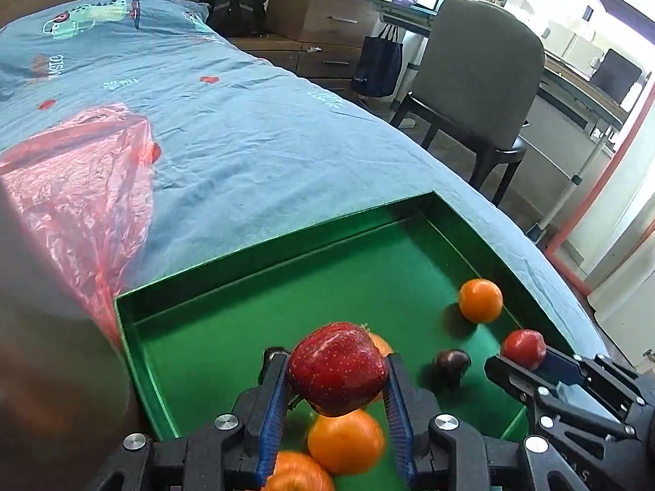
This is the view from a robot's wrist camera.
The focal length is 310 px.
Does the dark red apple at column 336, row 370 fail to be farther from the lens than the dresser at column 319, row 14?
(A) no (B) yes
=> (B)
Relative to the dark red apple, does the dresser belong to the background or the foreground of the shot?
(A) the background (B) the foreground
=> (A)
